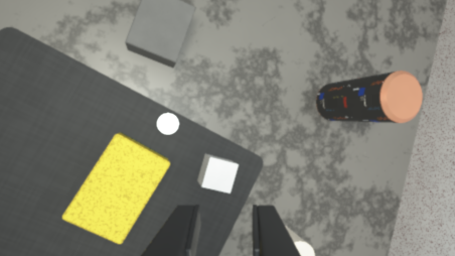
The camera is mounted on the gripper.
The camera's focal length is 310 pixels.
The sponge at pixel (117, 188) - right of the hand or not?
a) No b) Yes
a

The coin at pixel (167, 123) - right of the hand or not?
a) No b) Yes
a

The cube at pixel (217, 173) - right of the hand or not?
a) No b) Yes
a

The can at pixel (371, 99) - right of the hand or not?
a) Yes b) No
a

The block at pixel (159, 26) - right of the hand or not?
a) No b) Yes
a

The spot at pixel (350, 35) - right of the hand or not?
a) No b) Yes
b

